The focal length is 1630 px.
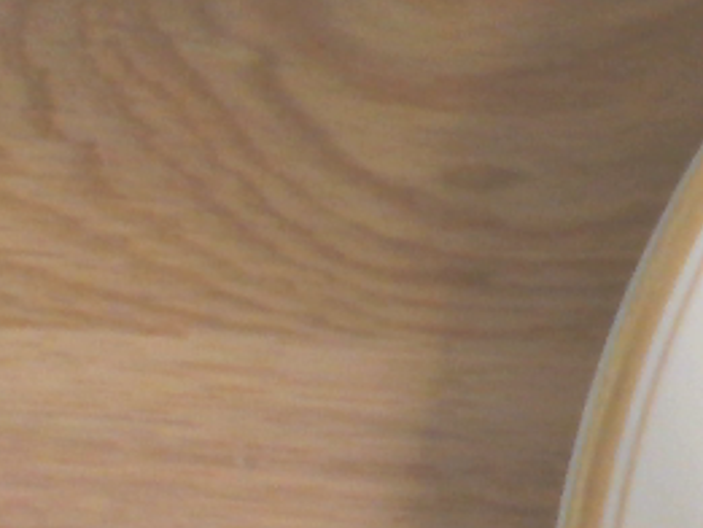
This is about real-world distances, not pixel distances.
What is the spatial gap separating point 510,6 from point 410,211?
2.9 cm

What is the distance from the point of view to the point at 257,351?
0.203 metres

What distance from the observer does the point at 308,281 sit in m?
0.203

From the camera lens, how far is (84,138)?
0.204 m

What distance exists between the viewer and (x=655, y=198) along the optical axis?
0.669 feet

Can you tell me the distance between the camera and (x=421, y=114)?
0.205 meters

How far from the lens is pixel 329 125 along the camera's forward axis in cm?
20.5

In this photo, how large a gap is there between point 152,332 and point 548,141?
55mm

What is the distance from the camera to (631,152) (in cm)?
20.4

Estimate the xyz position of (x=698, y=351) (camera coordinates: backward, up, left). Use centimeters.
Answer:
(-18.0, -0.9, -3.8)

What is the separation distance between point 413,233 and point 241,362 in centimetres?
2.7

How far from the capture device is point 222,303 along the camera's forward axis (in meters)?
0.203

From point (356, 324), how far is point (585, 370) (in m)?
0.029

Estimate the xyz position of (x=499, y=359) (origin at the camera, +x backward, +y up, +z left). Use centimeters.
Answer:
(-20.3, -1.2, -1.8)

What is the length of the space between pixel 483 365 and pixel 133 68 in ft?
0.189

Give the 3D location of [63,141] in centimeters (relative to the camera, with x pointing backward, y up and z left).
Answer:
(-20.4, 1.5, 3.6)

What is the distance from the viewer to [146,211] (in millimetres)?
204
